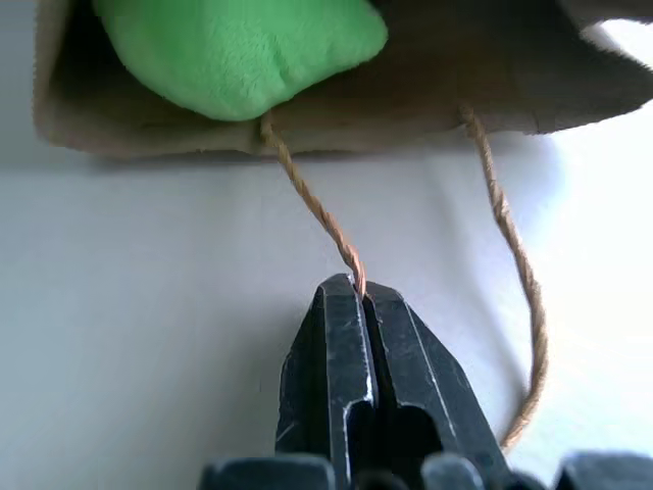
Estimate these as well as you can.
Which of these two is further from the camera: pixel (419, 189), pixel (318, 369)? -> Pixel (419, 189).
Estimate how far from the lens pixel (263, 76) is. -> 11.4 cm.
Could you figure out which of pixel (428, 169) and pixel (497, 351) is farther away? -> Pixel (428, 169).
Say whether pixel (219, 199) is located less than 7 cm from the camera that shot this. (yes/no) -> No.
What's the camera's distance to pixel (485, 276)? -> 11.7 cm.
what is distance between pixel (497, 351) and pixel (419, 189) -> 5.6 cm.
